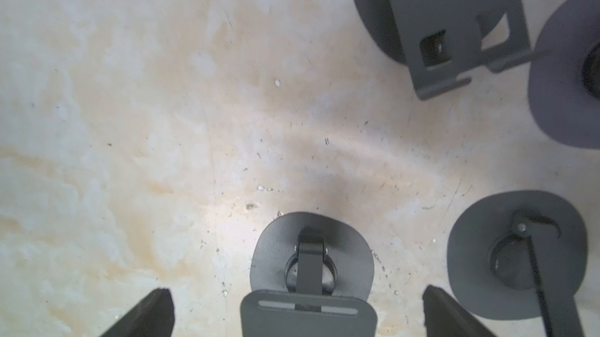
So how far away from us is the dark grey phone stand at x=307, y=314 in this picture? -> 0.110 m
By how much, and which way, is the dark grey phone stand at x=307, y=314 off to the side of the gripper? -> right: 0.003 m
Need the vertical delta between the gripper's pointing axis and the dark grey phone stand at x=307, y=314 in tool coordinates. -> down: 0.021 m
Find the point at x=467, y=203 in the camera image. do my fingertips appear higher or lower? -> lower
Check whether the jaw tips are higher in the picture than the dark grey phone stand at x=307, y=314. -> yes
